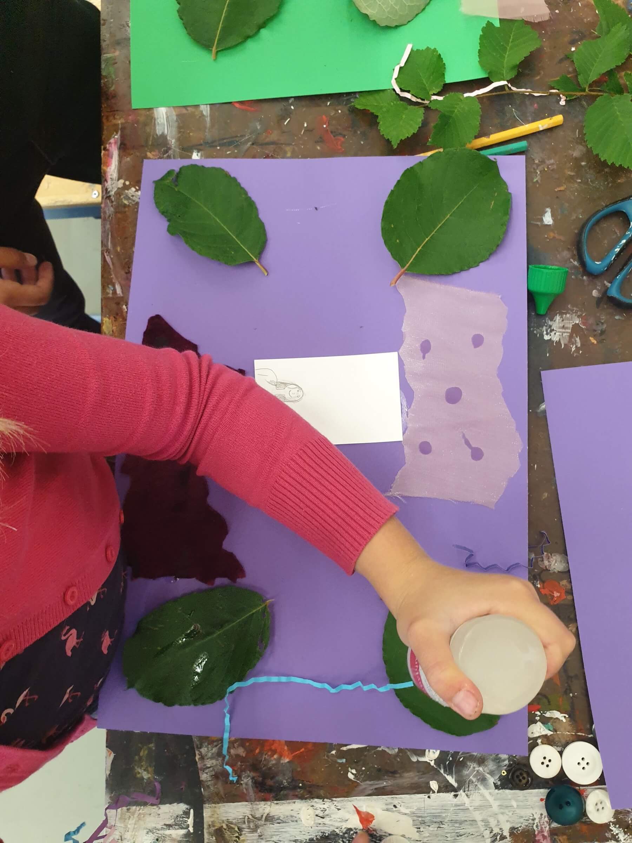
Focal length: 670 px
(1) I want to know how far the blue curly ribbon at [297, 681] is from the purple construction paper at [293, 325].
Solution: Roughly 257 mm
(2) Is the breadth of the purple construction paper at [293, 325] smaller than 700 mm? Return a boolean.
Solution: True
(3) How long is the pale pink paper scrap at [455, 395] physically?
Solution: Roughly 156 mm
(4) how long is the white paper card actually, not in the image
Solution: Roughly 110 mm
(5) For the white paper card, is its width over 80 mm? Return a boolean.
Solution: False
